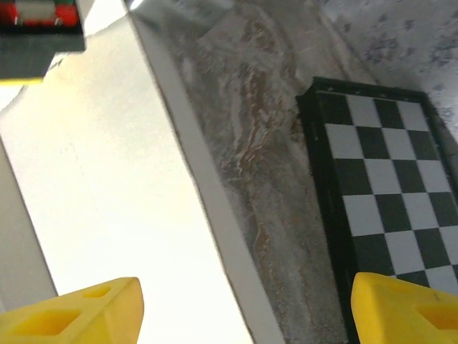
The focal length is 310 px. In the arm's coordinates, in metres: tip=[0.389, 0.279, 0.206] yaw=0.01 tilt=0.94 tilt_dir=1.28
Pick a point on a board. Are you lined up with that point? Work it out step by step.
Board: pixel (387, 180)
Where the gripper would land if lowered straight down: (160, 308)
Gap right in the image ≈ 0.220 m
Gap up in the image ≈ 0.124 m
Image right, in the arm's axes = (cos(yaw), sin(yaw)) = (cos(0.01), sin(0.01)) = (1.000, 0.010)
Image up, in the arm's axes = (-sin(yaw), cos(yaw)) = (-0.010, 1.000)
Move = gap right × image right + gap up × image up = 0.220 × (1.000, 0.010) + 0.124 × (-0.010, 1.000) = (0.219, 0.126) m
New position = tip + move = (0.389, 0.279) + (0.219, 0.126) = (0.608, 0.405) m
Distance to move = √(0.219² + 0.126²) = 0.253 m
Lined up (within 0.02 m)? 0.253 ≥ 0.02, so no
